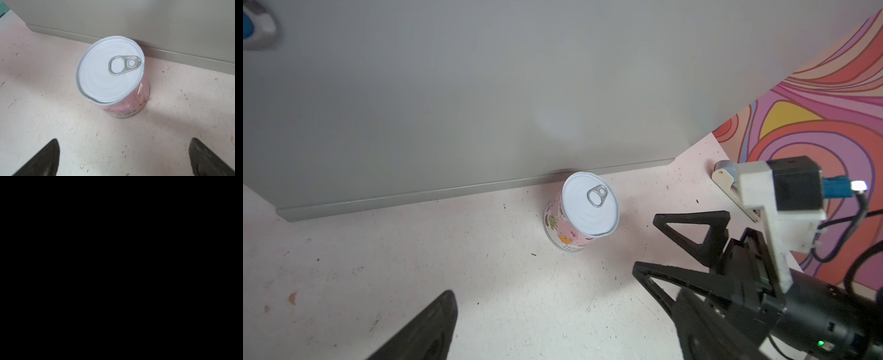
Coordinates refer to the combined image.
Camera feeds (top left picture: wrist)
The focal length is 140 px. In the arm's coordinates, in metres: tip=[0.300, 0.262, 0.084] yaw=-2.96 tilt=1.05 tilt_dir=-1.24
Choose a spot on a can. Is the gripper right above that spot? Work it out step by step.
Can: pixel (113, 75)
Spot straight below the gripper: (136, 151)
Error right in the image ≈ -0.010 m
Error up in the image ≈ 0.060 m
Image right, in the arm's axes = (cos(yaw), sin(yaw)) = (cos(-2.96), sin(-2.96)) = (-0.984, -0.181)
Image up, in the arm's axes = (-sin(yaw), cos(yaw)) = (0.181, -0.984)
Move = error right × image right + error up × image up = -0.010 × (-0.984, -0.181) + 0.060 × (0.181, -0.984) = (0.021, -0.057) m
New position = tip + move = (0.300, 0.262) + (0.021, -0.057) = (0.321, 0.205) m
Length of the move = √(0.021² + (-0.057)²) = 0.061 m
Lined up (within 0.02 m)? 0.061 ≥ 0.02, so no
